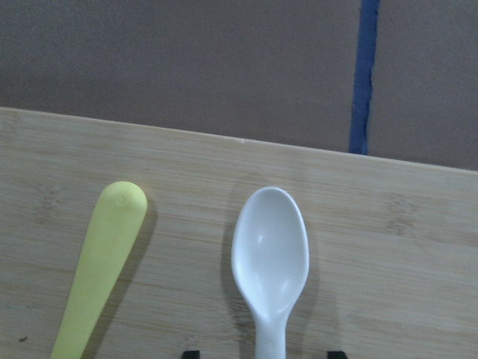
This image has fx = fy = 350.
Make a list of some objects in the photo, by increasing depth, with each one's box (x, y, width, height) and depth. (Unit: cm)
1. white plastic spoon: [232, 187, 77, 172]; 15.4 cm
2. yellow-green utensil handle: [51, 182, 96, 177]; 15.7 cm

